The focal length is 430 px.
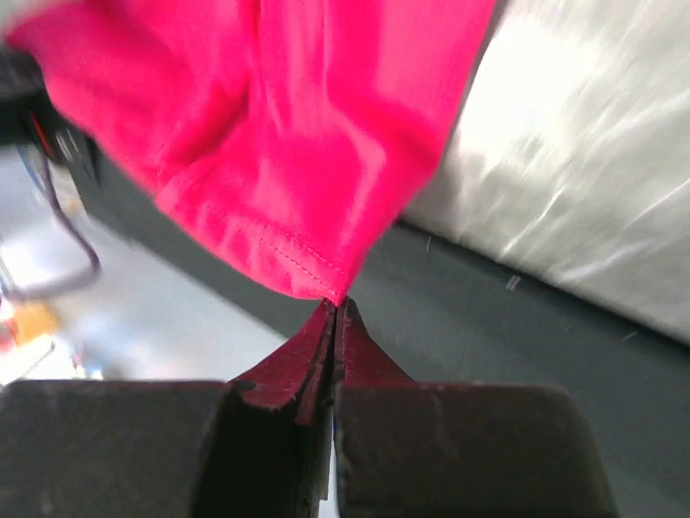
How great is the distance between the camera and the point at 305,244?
16.9 centimetres

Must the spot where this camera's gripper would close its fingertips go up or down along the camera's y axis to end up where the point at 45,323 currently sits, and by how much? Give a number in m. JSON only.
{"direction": "down", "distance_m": 0.081}

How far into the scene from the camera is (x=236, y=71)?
0.595 feet

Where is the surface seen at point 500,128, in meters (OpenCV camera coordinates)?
(0.049, -0.042, 0.139)

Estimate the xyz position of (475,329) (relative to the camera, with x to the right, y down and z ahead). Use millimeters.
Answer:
(53, 32, 183)

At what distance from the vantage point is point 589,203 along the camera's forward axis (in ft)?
0.442

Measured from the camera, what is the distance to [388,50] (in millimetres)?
143

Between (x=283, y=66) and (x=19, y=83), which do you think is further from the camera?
(x=19, y=83)

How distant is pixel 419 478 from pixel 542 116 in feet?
0.422

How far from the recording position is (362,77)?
15.0cm

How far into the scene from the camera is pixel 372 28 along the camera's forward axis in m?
0.141

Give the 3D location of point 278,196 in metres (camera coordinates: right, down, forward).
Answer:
(-0.032, -0.025, 0.179)

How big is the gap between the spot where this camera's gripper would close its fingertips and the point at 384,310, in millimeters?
65

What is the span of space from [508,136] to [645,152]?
3.9cm

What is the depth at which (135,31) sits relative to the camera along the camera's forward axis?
0.647 feet

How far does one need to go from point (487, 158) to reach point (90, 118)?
0.623ft

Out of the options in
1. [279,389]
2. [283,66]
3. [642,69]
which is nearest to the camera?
[279,389]

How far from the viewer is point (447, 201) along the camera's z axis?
16.4 centimetres

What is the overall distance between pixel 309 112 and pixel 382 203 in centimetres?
5.0

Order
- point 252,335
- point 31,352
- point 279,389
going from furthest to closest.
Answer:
point 31,352
point 252,335
point 279,389

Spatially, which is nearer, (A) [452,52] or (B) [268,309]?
(A) [452,52]

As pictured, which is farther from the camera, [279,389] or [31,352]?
[31,352]

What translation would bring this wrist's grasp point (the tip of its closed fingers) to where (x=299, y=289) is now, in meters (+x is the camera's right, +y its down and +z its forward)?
(-0.016, -0.006, 0.018)

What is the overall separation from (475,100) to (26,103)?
0.335m

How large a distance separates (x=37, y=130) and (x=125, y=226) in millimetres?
99

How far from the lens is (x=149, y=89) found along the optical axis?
0.199 m

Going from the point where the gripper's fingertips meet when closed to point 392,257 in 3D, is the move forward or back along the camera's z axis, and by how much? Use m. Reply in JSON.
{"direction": "forward", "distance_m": 0.042}
